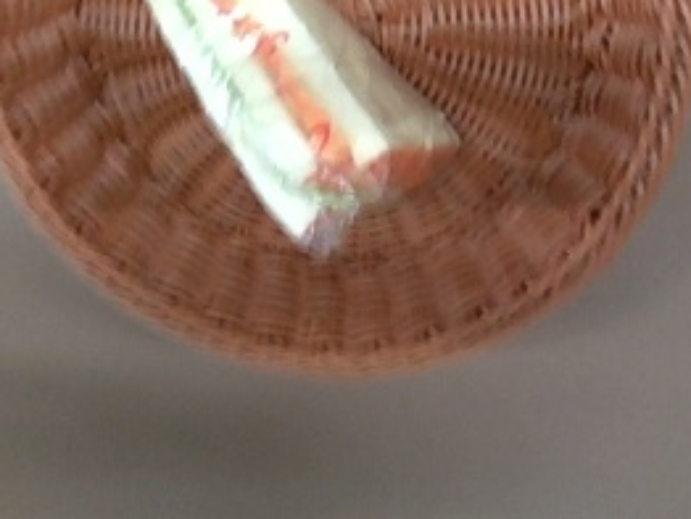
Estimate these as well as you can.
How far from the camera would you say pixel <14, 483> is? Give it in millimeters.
562 mm
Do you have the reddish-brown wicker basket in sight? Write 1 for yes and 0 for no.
1
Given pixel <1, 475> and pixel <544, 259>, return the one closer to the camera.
pixel <544, 259>
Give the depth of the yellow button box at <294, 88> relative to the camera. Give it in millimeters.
no yellow button box in this image
